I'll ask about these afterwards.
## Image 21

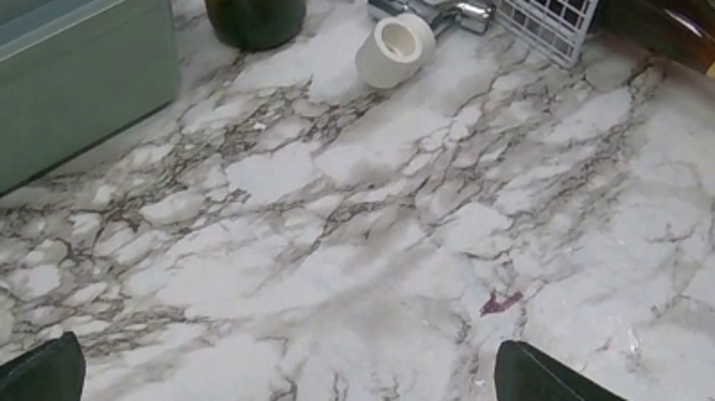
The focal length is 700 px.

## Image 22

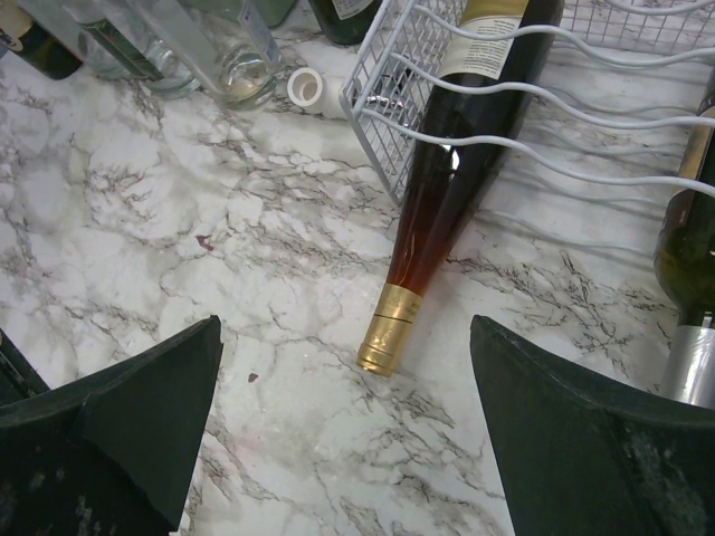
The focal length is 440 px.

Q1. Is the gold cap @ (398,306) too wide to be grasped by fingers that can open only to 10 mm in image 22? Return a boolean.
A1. True

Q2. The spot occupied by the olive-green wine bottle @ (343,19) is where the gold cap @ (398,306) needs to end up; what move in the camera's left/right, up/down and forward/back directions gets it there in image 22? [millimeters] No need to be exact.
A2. left 43 / up 268 / forward 114

